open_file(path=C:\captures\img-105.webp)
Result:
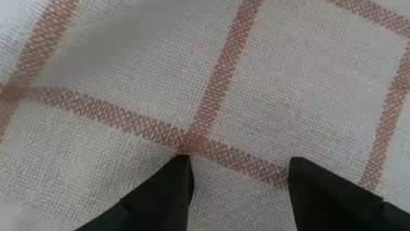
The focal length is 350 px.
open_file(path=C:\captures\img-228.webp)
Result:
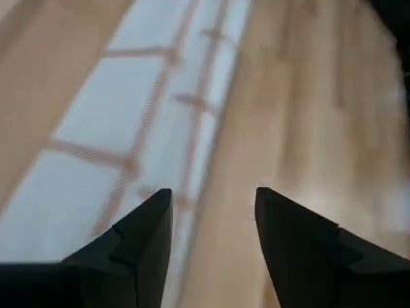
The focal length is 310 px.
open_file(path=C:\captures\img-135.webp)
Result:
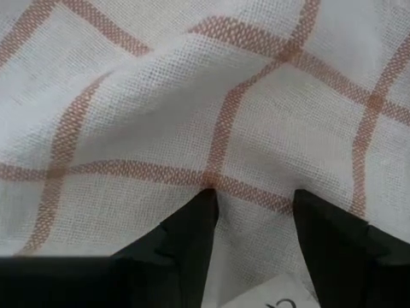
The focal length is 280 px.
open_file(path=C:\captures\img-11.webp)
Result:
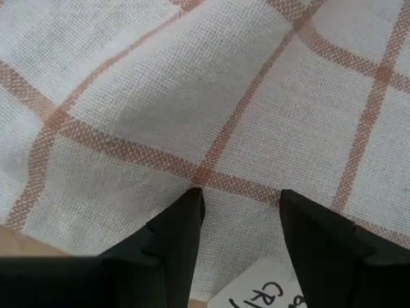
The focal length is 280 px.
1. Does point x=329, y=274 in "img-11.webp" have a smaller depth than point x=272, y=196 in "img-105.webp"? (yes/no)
yes
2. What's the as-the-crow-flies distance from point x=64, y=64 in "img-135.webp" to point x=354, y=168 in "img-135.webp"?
115 mm
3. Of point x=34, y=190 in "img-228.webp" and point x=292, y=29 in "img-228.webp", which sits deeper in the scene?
point x=292, y=29 in "img-228.webp"
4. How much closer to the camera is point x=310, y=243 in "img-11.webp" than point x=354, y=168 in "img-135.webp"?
24 mm
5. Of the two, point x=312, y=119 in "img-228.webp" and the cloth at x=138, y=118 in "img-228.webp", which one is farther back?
point x=312, y=119 in "img-228.webp"
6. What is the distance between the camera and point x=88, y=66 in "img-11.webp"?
99 mm
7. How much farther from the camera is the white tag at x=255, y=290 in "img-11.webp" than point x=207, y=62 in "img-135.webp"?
22 mm
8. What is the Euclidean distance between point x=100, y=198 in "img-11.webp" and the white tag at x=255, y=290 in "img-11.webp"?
71 mm
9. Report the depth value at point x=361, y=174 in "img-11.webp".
112 mm
